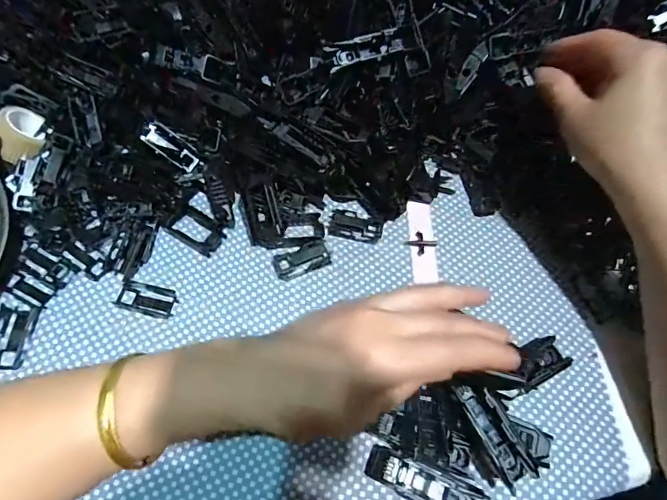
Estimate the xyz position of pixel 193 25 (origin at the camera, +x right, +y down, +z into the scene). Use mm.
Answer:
(-115, -184, 338)

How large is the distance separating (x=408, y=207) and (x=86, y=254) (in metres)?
0.242

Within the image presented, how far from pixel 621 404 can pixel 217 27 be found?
412 millimetres

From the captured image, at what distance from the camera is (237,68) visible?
0.338m

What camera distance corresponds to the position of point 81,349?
267 millimetres

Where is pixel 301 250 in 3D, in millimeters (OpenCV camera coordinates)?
(-24, 0, 305)

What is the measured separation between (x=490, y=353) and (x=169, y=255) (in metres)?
0.224

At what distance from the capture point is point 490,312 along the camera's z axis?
0.958 ft

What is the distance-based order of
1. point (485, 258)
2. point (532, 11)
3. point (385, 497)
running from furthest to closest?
1. point (532, 11)
2. point (485, 258)
3. point (385, 497)

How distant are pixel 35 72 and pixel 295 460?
34.0cm

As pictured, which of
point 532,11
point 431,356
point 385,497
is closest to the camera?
point 431,356

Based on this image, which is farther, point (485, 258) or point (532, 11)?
point (532, 11)

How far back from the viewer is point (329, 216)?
0.319 m

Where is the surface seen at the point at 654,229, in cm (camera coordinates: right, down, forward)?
(18.2, -1.2, 23.4)

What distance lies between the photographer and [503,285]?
303mm

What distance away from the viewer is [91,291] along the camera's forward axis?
28.4 cm

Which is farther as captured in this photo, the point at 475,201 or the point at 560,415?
the point at 475,201

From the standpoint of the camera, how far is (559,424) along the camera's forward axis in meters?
0.261

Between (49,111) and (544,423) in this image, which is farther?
(49,111)

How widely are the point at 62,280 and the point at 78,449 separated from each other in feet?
0.421

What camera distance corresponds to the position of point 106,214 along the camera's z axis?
0.975ft

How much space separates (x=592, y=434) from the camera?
10.21 inches

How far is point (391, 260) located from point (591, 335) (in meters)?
0.149
